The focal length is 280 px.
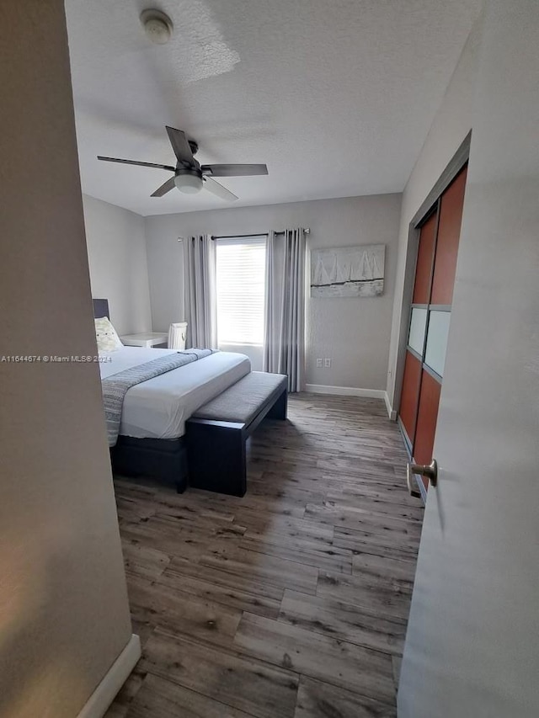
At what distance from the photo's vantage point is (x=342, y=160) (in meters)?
2.62

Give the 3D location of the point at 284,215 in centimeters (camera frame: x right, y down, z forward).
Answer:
(20, -194, 384)

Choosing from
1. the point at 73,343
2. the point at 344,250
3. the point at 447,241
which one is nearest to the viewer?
the point at 73,343

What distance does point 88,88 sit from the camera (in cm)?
174

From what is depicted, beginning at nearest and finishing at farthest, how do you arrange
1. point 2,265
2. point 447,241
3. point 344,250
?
point 2,265, point 447,241, point 344,250

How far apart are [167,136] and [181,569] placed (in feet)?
9.80

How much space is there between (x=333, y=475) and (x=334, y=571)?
82 centimetres

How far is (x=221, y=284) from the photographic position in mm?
4328

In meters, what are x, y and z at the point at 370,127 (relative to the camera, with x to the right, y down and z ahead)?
(0.75, -1.73, 2.12)

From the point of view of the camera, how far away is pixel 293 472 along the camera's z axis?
2.26 m

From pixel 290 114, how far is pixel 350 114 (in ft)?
1.36

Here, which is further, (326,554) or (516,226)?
(326,554)

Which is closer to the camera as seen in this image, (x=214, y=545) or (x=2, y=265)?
(x=2, y=265)

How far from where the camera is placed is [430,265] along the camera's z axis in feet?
7.31

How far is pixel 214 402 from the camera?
227 cm

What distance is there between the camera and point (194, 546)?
1.58 meters

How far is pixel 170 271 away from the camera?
4.55m

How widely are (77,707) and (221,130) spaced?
3.11m

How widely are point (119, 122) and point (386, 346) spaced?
11.6 ft

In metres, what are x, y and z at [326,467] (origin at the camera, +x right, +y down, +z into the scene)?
(0.46, 0.89, 2.32)

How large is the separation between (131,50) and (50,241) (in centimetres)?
153

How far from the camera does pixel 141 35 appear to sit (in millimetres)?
1392

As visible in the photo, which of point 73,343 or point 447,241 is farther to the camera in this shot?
point 447,241
